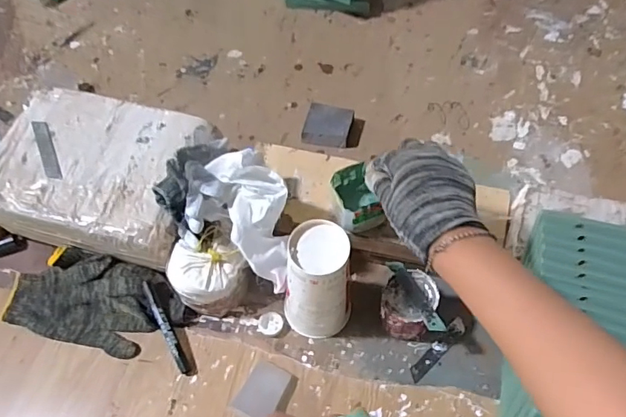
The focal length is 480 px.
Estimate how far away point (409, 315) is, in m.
0.550
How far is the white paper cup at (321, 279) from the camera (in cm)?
55.0
